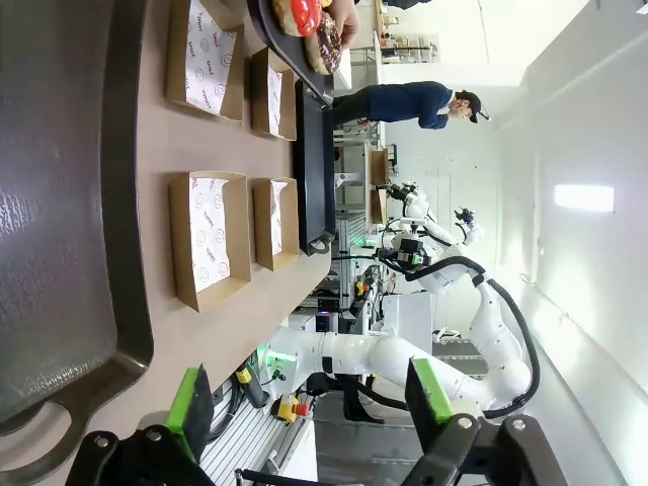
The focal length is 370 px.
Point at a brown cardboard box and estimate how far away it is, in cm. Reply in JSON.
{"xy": [287, 255], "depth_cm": 68.8}
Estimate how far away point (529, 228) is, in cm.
354.8
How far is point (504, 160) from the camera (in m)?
4.178
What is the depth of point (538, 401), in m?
3.018
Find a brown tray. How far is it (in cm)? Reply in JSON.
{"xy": [75, 323], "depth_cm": 23.4}
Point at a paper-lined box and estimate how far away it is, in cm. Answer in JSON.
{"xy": [208, 199], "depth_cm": 42.7}
